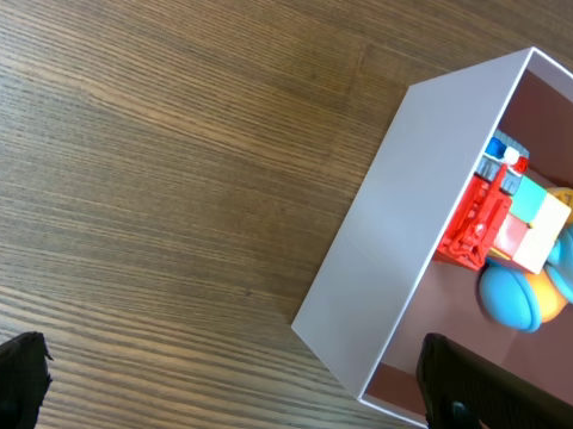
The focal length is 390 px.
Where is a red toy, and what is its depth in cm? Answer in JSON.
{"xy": [481, 212], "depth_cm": 21.0}
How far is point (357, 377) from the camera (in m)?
0.189
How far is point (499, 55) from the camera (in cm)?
28.3
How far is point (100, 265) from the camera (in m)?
0.241
